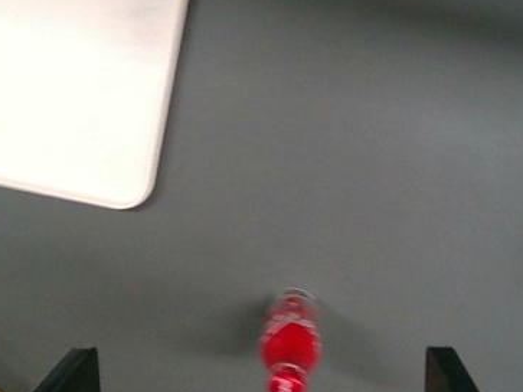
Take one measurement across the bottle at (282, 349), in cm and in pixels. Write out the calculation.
True size ~ 5.4 cm
Edges: (260, 349), (320, 349)
Size in the image = 320 - 260 = 60 px
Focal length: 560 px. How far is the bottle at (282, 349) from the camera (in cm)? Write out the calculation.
Depth = focal length * true size / size in the image = 560 * 5.4 / 60 = 50.4 cm
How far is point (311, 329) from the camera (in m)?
0.508
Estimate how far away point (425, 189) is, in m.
0.598
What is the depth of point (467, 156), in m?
0.594
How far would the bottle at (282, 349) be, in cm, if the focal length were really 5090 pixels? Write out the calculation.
Depth = focal length * true size / size in the image = 5090 * 5.4 / 60 = 458.1 cm
